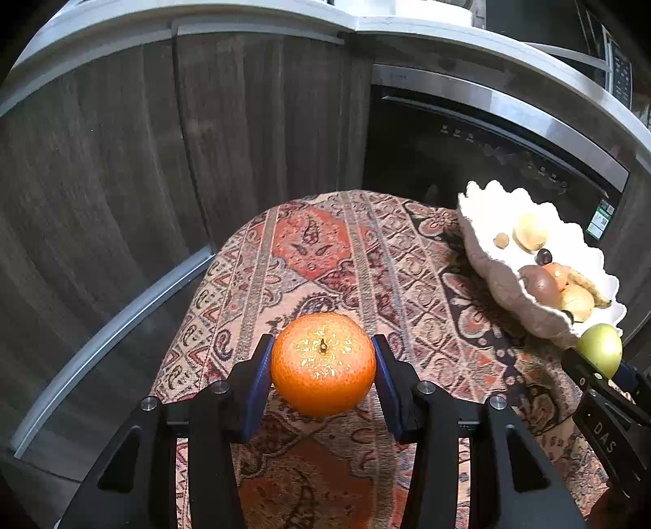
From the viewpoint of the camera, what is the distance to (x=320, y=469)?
0.413ft

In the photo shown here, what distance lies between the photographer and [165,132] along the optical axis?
8.42 inches

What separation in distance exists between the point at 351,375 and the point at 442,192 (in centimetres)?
51.8

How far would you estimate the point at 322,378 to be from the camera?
8.7 cm

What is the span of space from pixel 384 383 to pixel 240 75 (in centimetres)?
37.7

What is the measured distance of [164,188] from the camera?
254 mm

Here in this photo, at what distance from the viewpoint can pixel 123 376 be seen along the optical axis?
0.940 ft

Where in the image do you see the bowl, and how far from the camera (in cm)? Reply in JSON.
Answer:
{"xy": [484, 204], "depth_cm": 29.0}

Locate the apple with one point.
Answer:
[602, 348]

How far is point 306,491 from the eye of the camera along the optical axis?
11.5cm

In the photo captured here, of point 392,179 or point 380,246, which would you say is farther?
point 392,179

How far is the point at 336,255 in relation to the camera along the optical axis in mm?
273

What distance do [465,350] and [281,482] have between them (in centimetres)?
18.2

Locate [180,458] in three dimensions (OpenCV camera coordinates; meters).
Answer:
(-0.096, 0.123, 0.115)

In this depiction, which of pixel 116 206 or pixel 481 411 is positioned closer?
pixel 481 411

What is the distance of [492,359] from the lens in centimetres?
18.2

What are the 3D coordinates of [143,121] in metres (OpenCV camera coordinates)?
(-0.198, -0.171, 0.182)

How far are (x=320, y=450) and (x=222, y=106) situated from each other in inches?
15.10

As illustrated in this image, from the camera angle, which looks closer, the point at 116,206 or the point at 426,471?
the point at 426,471
